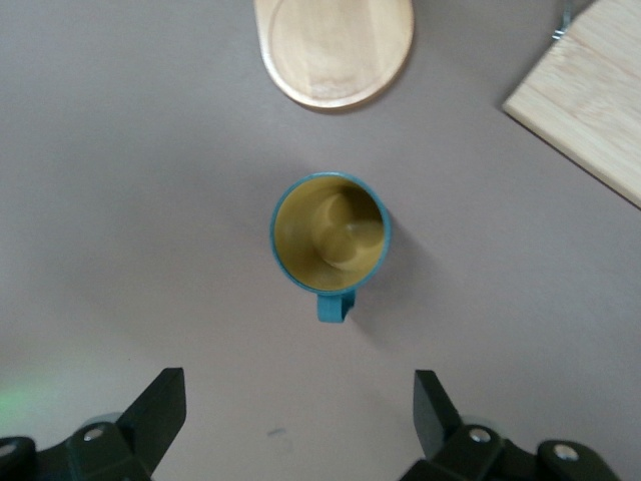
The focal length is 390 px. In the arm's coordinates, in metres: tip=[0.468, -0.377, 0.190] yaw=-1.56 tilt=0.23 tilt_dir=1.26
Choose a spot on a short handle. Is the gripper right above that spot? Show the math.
Short handle: at (336, 306)
Spot straight below the gripper: (359, 308)
Error right in the image: about -0.006 m
Error up in the image: about 0.017 m
Image right, in the arm's axes = (cos(yaw), sin(yaw)) = (cos(-1.56), sin(-1.56)) = (0.011, -1.000)
Image up, in the arm's axes = (-sin(yaw), cos(yaw)) = (1.000, 0.011)
Move = error right * image right + error up * image up = -0.006 * (0.011, -1.000) + 0.017 * (1.000, 0.011) = (0.017, 0.006) m
Target = tip + move = (0.468, -0.377) + (0.017, 0.006) = (0.485, -0.371) m
Distance to move = sqrt(0.017^2 + 0.006^2) = 0.018 m
Lined up (within 0.02 m)? 0.018 < 0.02, so yes
